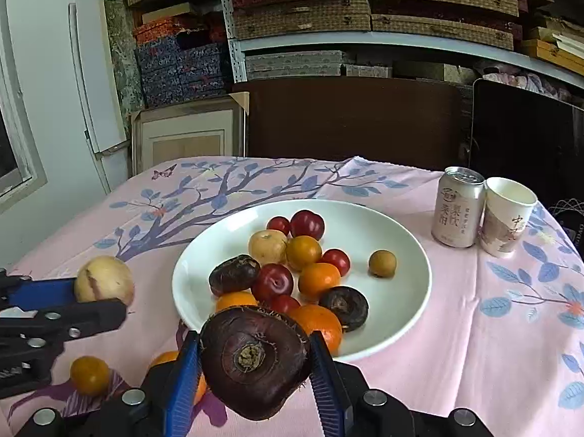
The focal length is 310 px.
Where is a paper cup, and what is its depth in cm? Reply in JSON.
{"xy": [509, 200], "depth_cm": 25.3}
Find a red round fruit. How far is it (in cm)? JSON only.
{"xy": [274, 280], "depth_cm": 27.2}
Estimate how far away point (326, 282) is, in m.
0.27
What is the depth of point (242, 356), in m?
0.11
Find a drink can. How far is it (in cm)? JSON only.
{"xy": [461, 187], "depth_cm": 29.3}
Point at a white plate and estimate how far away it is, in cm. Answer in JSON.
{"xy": [358, 230], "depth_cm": 36.3}
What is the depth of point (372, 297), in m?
0.29
